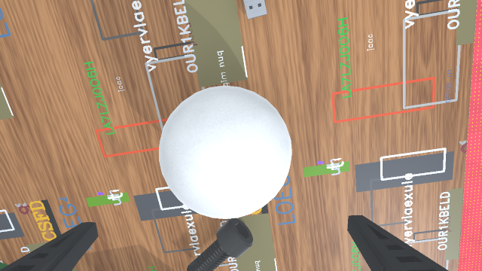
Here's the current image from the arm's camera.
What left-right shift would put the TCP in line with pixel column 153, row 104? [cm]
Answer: Left: 5.4 cm
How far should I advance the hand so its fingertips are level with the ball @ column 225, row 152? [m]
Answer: 0.033 m
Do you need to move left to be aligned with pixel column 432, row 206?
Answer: No
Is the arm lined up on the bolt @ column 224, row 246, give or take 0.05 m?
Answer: No
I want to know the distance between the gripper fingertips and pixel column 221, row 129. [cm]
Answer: 4.5 cm
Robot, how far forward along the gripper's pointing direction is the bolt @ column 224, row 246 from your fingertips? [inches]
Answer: 3.3 in
